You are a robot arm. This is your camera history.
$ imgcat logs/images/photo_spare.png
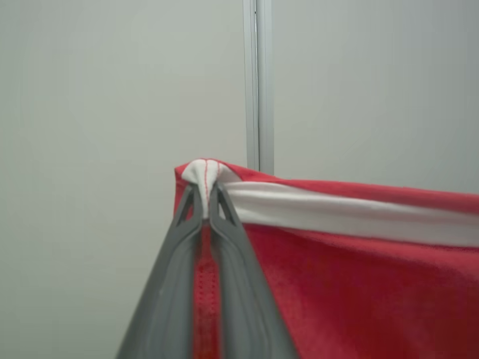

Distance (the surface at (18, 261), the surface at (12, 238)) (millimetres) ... 55
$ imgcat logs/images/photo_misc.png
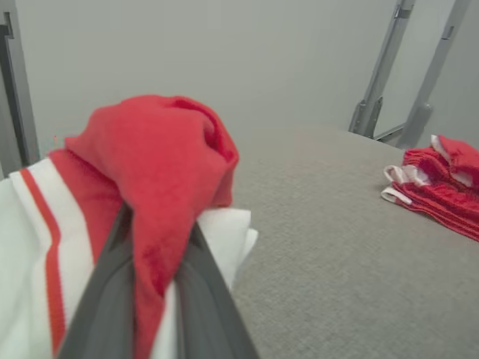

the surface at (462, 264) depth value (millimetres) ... 289
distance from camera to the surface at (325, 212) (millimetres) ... 314
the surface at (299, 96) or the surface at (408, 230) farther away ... surface at (299, 96)
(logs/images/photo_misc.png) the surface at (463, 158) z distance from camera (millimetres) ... 355
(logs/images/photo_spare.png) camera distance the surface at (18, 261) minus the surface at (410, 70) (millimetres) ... -165
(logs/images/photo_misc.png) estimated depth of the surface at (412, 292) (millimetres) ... 249
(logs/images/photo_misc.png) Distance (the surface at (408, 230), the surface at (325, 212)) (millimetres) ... 68
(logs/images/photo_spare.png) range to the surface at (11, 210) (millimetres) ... 475
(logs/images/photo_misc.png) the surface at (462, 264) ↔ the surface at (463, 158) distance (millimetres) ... 114
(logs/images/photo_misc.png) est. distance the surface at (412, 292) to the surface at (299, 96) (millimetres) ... 706
